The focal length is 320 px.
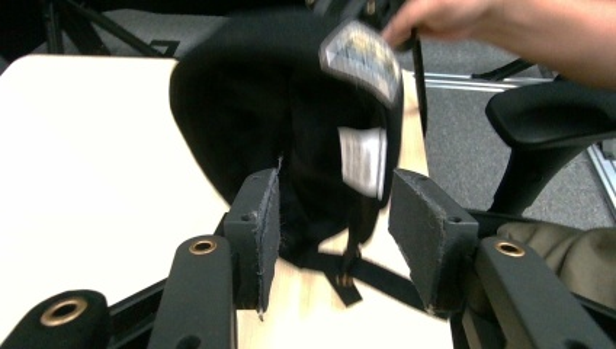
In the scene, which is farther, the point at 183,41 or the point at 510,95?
the point at 183,41

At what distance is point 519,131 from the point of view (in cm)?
37.1

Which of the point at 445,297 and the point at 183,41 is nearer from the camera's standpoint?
the point at 445,297

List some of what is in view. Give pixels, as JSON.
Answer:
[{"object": "cap", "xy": [269, 109]}]

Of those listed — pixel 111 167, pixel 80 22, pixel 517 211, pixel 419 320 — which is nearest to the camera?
pixel 419 320

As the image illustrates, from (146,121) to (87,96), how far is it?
10.6 cm

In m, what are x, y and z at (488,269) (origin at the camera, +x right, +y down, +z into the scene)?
(0.038, 0.020, 0.066)

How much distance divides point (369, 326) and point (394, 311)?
2.7 centimetres

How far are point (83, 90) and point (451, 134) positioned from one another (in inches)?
45.34

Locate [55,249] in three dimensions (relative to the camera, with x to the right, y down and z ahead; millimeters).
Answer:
(-259, 76, 321)

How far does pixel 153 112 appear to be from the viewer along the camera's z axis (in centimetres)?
41.8

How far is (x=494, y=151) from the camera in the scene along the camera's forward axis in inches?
45.62

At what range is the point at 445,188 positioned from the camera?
3.549 ft

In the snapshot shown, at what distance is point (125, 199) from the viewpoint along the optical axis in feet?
1.149

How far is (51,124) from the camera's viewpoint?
1.343ft

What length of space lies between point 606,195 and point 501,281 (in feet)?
4.605

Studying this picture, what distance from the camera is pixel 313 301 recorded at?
29.2cm

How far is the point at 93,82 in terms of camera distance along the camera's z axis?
17.72 inches
